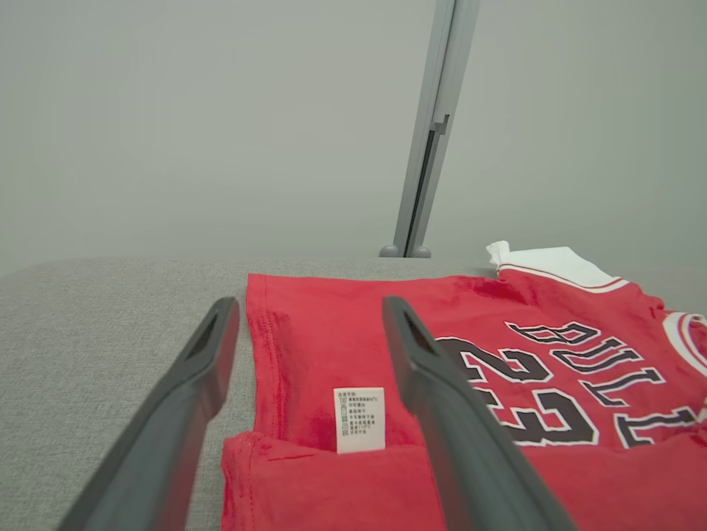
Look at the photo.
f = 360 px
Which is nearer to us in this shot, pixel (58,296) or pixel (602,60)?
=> pixel (58,296)
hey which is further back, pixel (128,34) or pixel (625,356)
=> pixel (128,34)
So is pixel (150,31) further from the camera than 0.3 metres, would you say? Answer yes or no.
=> yes
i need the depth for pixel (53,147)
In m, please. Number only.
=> 0.604
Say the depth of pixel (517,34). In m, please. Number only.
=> 0.651
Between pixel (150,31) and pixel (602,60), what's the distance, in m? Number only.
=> 0.795
